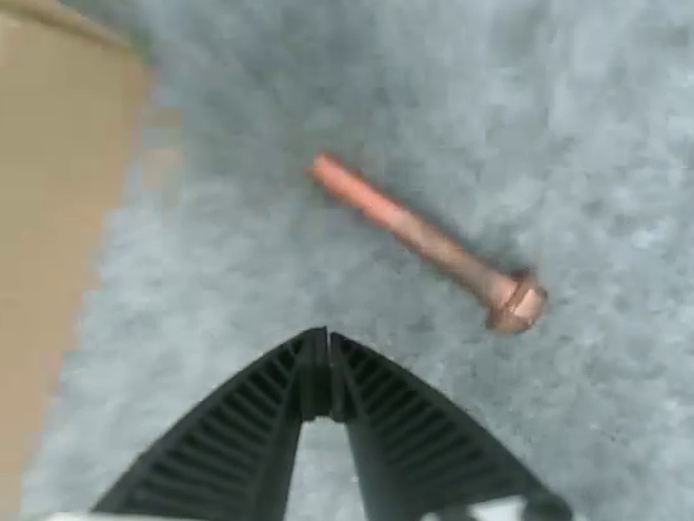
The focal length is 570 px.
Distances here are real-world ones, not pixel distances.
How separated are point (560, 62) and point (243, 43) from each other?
0.09m

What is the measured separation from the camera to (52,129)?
137 millimetres

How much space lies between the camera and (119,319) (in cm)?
19.0

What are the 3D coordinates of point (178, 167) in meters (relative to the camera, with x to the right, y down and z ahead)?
(-0.052, -0.029, 0.177)

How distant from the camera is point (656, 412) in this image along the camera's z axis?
167 mm

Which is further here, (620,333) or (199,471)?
(620,333)

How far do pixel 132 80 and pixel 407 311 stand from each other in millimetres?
103

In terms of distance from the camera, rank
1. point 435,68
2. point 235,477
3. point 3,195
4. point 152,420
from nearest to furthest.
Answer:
point 235,477 → point 3,195 → point 435,68 → point 152,420

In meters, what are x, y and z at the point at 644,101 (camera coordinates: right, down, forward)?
(0.080, -0.043, 0.152)

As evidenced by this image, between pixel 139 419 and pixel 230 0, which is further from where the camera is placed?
pixel 139 419

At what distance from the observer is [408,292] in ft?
0.57

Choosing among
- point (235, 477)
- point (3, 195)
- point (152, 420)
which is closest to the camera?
point (235, 477)

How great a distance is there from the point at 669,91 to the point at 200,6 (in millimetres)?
133

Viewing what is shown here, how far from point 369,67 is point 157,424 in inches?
5.29

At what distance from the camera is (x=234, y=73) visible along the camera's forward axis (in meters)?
0.17

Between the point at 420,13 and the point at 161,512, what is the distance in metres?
0.14

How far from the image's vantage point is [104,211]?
0.585ft

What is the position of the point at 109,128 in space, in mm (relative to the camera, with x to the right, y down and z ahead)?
(-66, -37, 160)

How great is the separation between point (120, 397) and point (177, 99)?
3.95 inches

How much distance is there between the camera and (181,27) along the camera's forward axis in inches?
6.63

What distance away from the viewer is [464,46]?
15.6 cm

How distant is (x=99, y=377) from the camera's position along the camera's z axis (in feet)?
0.64

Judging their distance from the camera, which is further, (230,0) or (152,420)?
(152,420)
